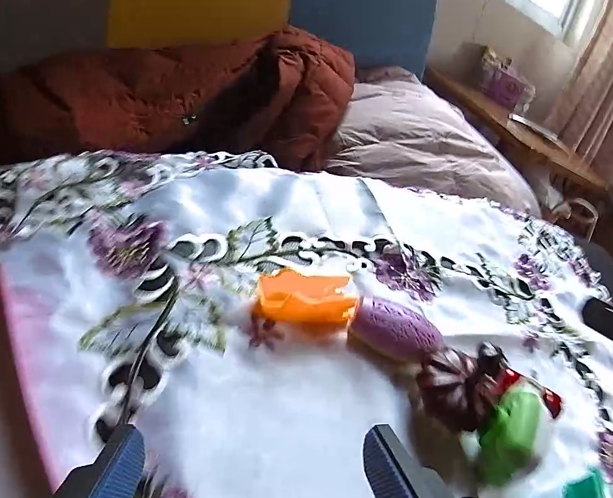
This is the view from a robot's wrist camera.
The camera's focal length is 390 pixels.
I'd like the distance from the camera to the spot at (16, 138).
448 mm.
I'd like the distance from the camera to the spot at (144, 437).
171 mm.
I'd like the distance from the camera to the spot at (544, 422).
198 mm.
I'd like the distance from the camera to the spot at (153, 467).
161 mm.
